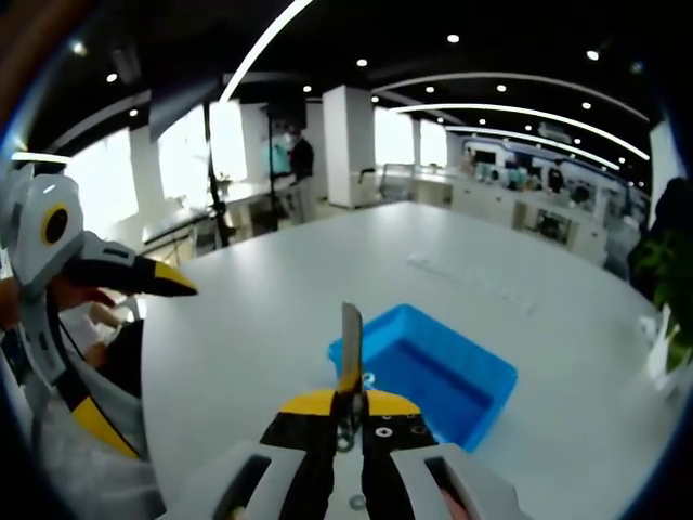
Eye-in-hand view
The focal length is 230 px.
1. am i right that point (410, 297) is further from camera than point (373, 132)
no
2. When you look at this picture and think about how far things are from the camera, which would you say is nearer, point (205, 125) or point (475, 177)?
Comparing point (205, 125) and point (475, 177), the smaller distance from the camera belongs to point (205, 125).
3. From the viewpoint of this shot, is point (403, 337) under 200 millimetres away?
no
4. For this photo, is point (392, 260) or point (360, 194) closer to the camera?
In this photo, of point (392, 260) and point (360, 194), the one closer to the camera is point (392, 260).
